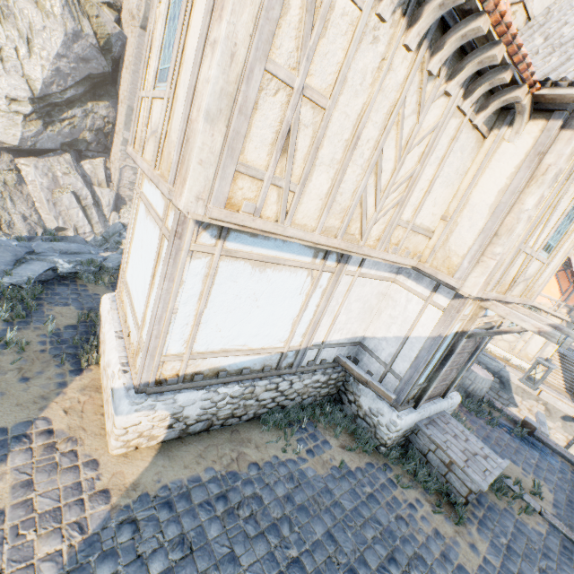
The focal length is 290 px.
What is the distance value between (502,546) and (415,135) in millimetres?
7485

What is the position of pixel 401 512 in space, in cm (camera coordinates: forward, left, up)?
(529, -211, -415)

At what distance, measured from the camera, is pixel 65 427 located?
4.51m

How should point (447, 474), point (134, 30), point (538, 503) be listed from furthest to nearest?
point (134, 30) > point (538, 503) > point (447, 474)

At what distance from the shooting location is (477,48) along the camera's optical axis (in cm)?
355

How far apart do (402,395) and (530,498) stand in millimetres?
4189

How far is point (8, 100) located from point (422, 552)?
115 ft

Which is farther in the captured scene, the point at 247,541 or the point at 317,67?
the point at 247,541

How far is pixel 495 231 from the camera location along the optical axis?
471 cm

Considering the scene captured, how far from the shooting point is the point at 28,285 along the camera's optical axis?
705 cm

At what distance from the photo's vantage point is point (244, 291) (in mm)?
4484

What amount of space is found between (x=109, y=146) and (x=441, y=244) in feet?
118

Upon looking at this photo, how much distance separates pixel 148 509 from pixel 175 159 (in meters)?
4.55

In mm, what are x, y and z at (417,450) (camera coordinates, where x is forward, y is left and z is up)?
(6574, -2989, -3749)

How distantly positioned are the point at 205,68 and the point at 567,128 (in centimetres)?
503

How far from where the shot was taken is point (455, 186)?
5098 mm

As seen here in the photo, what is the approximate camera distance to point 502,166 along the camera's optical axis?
15.2ft

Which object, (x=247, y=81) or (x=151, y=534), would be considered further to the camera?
(x=151, y=534)

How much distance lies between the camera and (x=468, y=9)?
3.10 m

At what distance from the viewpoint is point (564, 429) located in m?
13.5

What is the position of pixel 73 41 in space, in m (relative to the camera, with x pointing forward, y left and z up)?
(23.70, 17.67, 20.26)

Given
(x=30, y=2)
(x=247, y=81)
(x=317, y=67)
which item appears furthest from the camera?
(x=30, y=2)

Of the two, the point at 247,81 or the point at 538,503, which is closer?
the point at 247,81
